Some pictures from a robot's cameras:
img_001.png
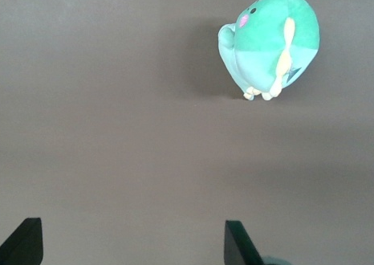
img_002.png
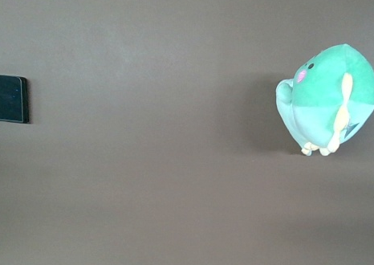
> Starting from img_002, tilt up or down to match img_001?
Down
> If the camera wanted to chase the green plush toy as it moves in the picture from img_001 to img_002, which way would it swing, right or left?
Right
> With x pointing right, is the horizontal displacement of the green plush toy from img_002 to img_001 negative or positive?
Negative
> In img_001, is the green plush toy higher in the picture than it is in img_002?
Yes
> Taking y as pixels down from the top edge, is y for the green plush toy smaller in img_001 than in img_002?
Yes
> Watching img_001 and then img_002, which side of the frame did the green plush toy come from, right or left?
Left
